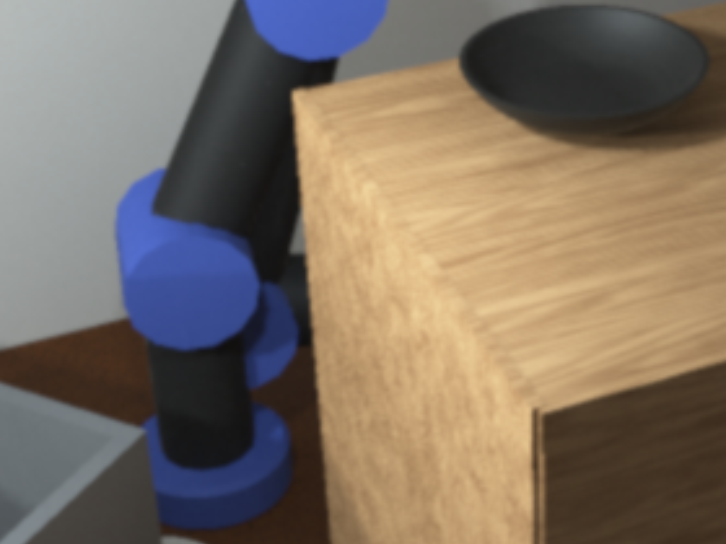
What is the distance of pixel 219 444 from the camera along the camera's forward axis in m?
1.27

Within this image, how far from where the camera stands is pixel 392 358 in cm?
85.1

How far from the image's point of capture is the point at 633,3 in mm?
1528

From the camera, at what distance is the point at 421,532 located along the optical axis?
87.4 centimetres

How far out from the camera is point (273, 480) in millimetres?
1290
